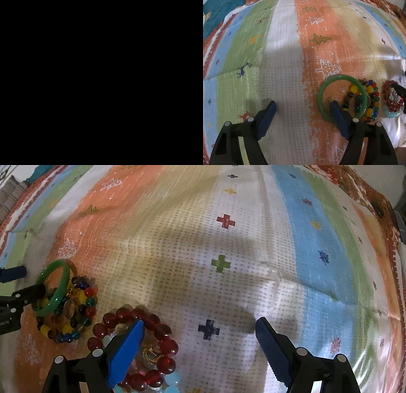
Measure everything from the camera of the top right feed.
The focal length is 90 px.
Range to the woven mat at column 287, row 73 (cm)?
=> About 13.0 centimetres
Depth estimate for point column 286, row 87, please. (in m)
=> About 0.124 metres
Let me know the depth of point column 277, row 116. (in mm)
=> About 110 millimetres
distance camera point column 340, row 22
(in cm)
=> About 17.3 centimetres
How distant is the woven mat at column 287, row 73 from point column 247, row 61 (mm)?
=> About 85 millimetres
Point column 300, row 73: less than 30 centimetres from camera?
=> Yes
